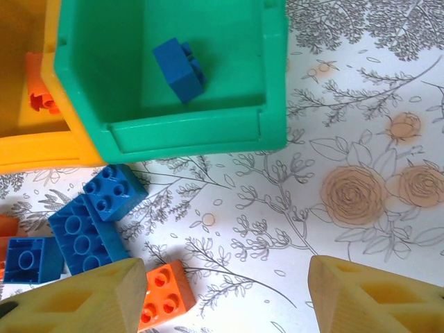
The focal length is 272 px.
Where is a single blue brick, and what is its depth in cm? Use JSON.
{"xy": [179, 69], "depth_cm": 17.9}
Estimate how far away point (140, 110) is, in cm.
21.0
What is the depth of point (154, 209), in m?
0.20
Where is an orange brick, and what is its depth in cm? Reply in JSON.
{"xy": [164, 295], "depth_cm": 16.7}
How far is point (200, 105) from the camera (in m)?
0.21
